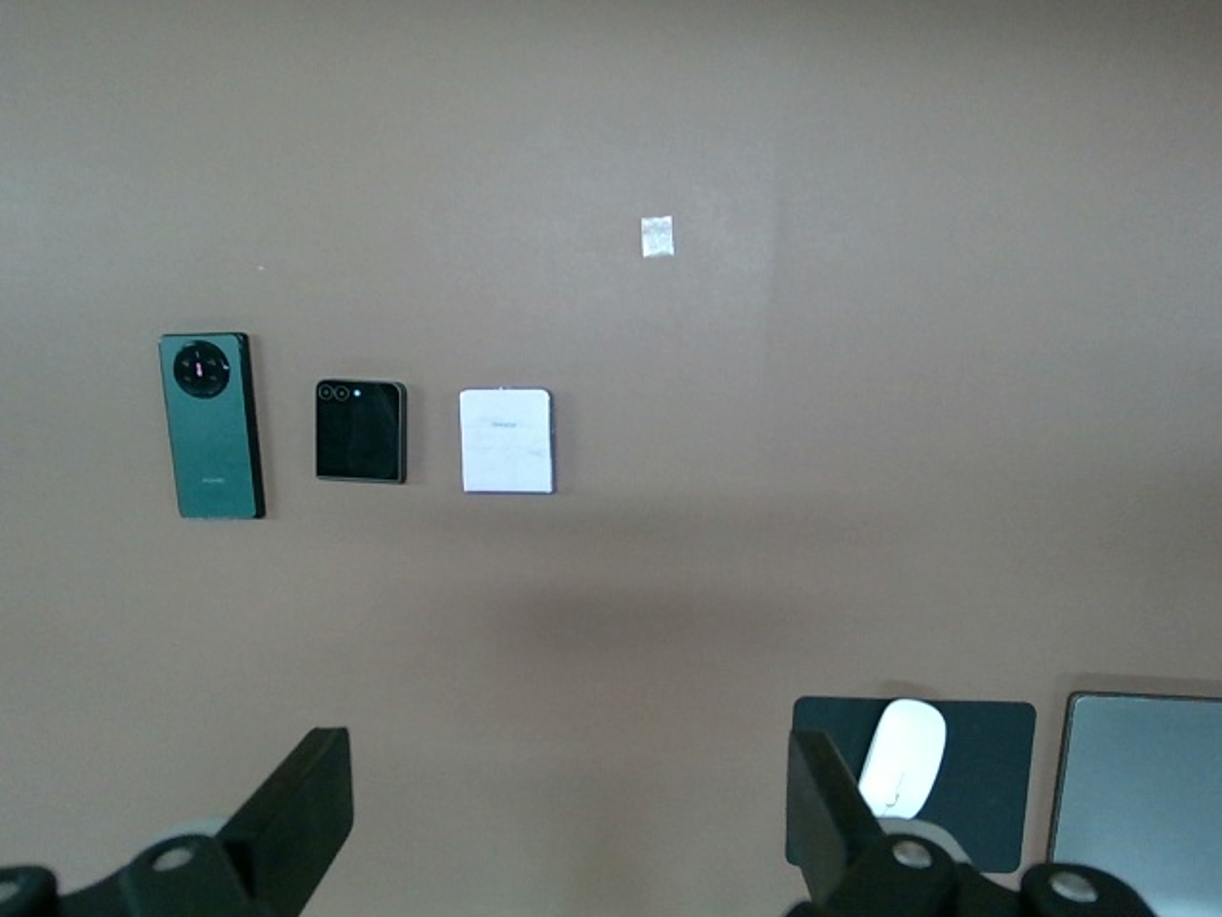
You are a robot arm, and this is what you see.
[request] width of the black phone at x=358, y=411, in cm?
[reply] 7.6 cm.
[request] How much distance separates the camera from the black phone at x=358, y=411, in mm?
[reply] 612 mm.
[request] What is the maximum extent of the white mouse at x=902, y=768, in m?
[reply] 0.107 m.
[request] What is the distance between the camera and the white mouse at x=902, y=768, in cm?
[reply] 62.8 cm.
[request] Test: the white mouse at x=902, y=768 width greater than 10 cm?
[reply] Nope.
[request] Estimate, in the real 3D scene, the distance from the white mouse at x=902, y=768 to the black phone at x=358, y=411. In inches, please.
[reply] 21.7 in.
